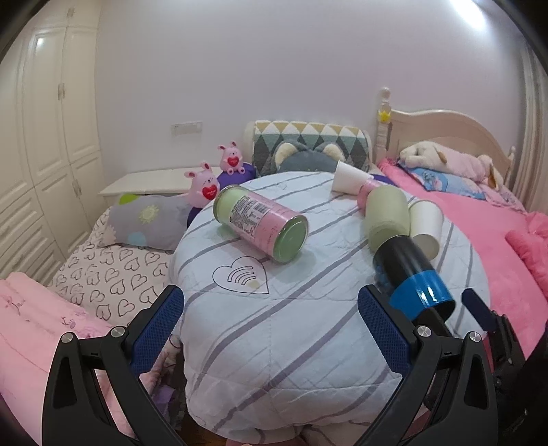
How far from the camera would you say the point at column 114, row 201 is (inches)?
roughly 47 inches
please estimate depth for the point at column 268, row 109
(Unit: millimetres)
roughly 1171 millimetres
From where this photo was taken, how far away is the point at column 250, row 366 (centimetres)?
roughly 16 centimetres
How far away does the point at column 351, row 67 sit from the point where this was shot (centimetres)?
roughly 95 centimetres
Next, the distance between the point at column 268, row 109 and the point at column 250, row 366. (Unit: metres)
roughly 1.32 metres
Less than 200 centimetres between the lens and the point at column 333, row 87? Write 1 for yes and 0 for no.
1
